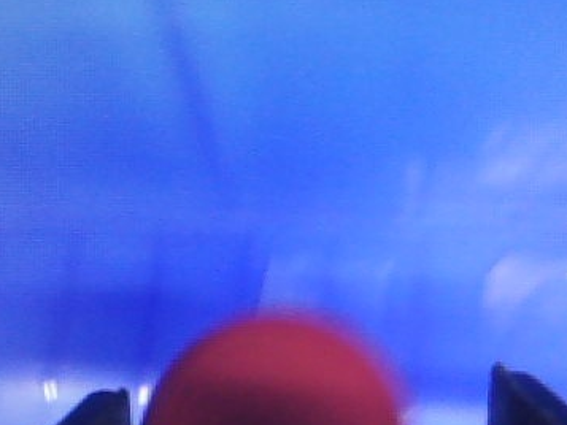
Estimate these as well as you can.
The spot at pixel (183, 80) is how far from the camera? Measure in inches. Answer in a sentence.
The spot at pixel (183, 80) appears at a camera distance of 5.8 inches.
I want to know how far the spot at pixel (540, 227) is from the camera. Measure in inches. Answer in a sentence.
The spot at pixel (540, 227) sits 7.5 inches from the camera.
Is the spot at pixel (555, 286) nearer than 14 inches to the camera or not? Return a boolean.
true
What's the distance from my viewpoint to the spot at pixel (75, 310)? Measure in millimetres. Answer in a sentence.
Measured from the camera, the spot at pixel (75, 310) is 197 millimetres away.
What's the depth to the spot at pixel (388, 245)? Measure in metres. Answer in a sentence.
The estimated depth of the spot at pixel (388, 245) from the camera is 0.197 metres.
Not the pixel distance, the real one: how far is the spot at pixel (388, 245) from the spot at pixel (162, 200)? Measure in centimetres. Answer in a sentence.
The estimated distance from the spot at pixel (162, 200) to the spot at pixel (388, 245) is 5.7 centimetres.
